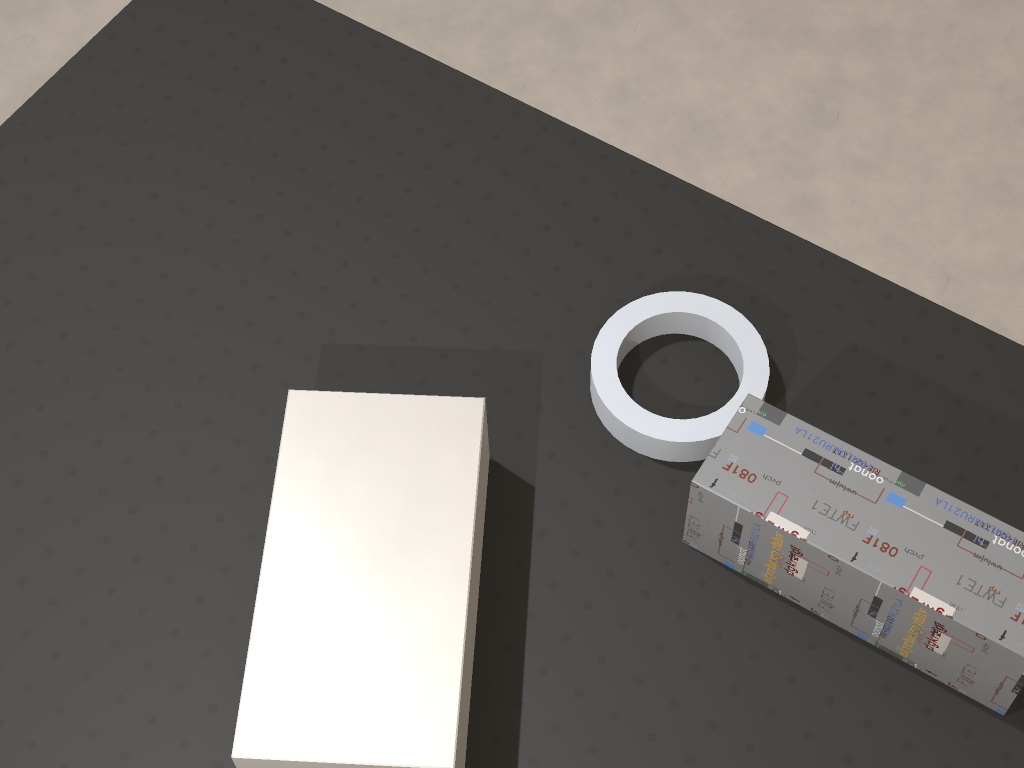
**What's the range from the camera to pixel [371, 563]?**
Approximately 0.870 meters.

**What's the range from the camera to pixel [359, 652]?**
Approximately 0.844 meters.

**What's the range from the camera to pixel [804, 573]?**
Approximately 0.893 meters.

**What's the range from the camera to pixel [459, 75]?**
Approximately 1.139 meters.

**What's the range from the camera to pixel [813, 431]?**
Approximately 0.899 meters.

**What's the range from the camera to pixel [1002, 755]?**
Approximately 0.879 meters.

**Range to pixel [874, 300]?**
Approximately 1.033 meters.

